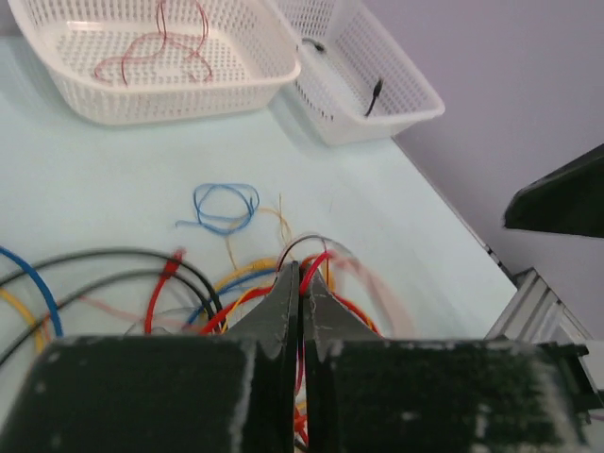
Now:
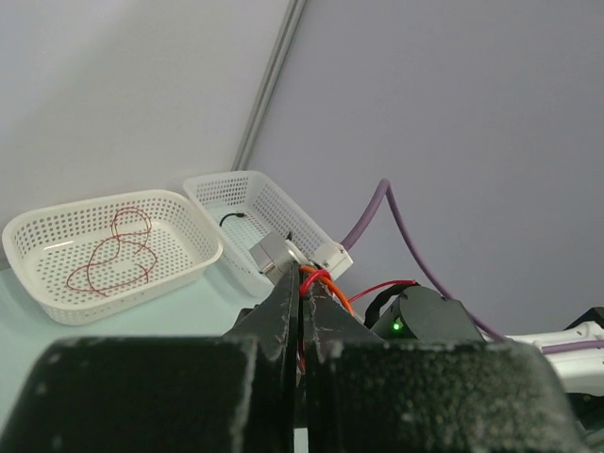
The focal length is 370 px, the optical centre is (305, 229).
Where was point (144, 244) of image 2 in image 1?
[197, 52]
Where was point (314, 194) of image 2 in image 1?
[425, 29]
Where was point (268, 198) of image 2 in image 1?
[358, 32]
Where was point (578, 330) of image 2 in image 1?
out of view
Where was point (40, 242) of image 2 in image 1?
[61, 10]
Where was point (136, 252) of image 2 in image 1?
[186, 58]
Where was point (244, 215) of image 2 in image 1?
[324, 50]
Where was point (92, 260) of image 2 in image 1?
[128, 53]
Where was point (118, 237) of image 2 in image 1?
[164, 34]
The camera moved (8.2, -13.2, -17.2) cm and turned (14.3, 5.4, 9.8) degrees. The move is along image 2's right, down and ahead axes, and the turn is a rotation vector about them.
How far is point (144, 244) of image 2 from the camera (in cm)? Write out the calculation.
In image 1: (197, 52)
Lens distortion: small
Without the rotation = (197, 52) rotated by (-14.3, -5.4, -9.8) degrees = (148, 173)
Shift in y = 173 - 244 = -71 px
Pixels from centre = 173 - 229 = -56 px
Depth = (focal length * move down - pixels from centre * move ahead) / shift = (370 * (-13.2) - (-56) * (-17.2)) / (-71) = (-4884 - 963.2) / (-71) = -5847.2 / (-71) = 82.4 cm
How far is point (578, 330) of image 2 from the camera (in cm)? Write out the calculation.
In image 1: out of view, so can't triangulate
Depth: about 38.1 cm
